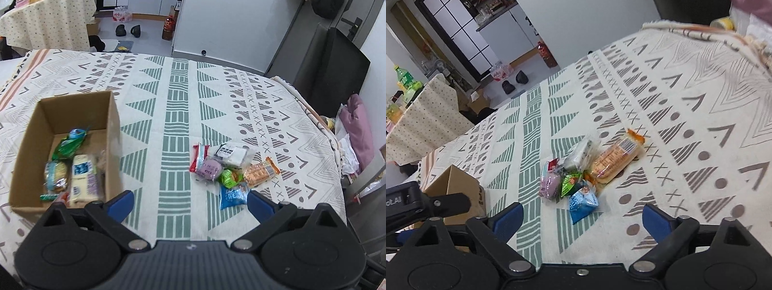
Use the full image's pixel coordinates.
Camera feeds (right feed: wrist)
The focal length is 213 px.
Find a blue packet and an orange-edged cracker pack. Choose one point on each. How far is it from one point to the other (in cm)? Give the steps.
Blue packet: at (582, 201), depth ≈ 27.3 cm
Orange-edged cracker pack: at (613, 157), depth ≈ 30.0 cm
Gap across the image ≈ 7.2 cm
Depth gap = 30.0 - 27.3 = 2.7 cm
Total distance = √(gap across the image² + depth gap²) = √(7.2² + 2.7²) = 7.7 cm
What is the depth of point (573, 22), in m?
1.34
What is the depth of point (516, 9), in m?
2.09
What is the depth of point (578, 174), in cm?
31.4
